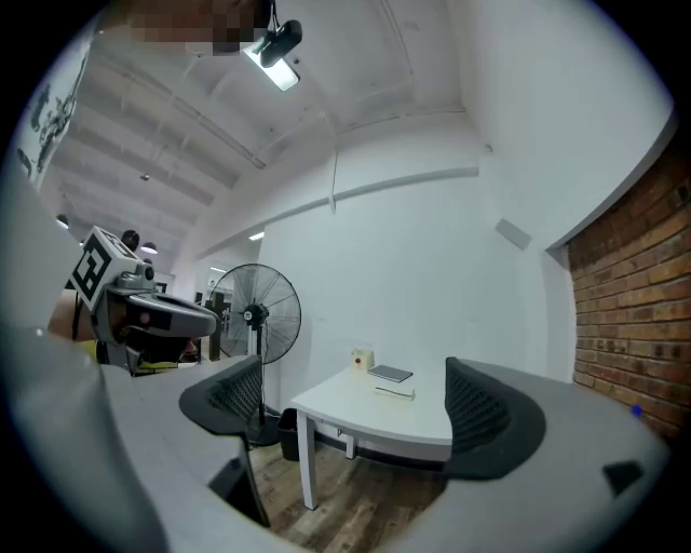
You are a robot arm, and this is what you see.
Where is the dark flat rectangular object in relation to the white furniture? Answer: The dark flat rectangular object is lying on top of the white table.
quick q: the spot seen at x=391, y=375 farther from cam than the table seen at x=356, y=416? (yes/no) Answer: Yes.
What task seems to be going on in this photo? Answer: A gripper seems to be facing a white table with a few small items on it, perhaps about to handle one of them.
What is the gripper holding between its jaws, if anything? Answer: Nothing, it looks empty.
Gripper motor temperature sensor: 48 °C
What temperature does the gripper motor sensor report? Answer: 48 °C
